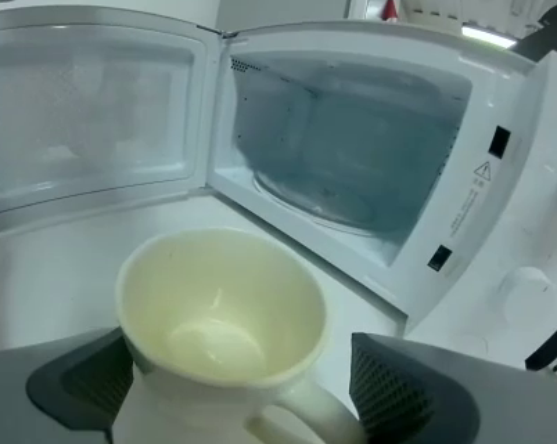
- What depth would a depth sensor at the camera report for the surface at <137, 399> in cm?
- ~8.6 cm
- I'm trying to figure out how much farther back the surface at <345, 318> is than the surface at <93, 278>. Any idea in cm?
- ~5.2 cm
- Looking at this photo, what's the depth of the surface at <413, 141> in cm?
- ~34.1 cm
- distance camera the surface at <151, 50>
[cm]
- ~18.0 cm
